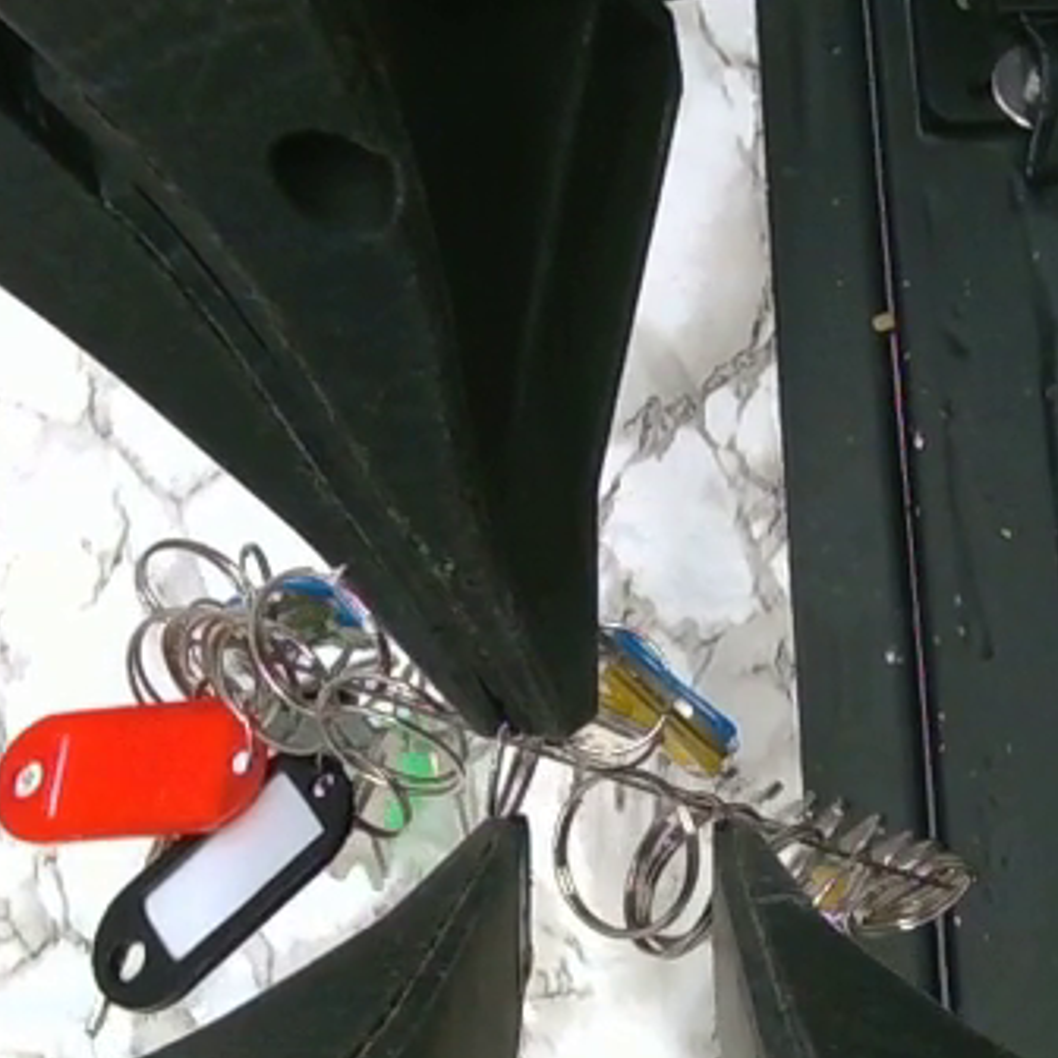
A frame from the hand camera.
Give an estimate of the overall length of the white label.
1.2 inches.

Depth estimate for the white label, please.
7.3 inches.

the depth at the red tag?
7.5 inches.

